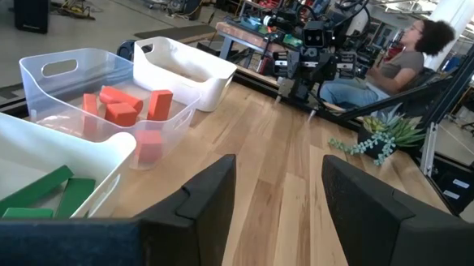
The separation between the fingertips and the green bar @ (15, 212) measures 23.0 centimetres.
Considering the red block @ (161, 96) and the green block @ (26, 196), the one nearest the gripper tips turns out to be the green block.
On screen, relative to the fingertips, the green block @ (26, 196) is lower.
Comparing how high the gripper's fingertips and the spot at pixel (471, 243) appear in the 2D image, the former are higher.
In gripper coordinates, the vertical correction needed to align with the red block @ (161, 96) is 4.5 centimetres down.
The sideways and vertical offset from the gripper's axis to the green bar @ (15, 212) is 20.3 centimetres to the left and 8.2 centimetres down.
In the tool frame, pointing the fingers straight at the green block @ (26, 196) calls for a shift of 21.7 centimetres to the left and 8.5 centimetres down.
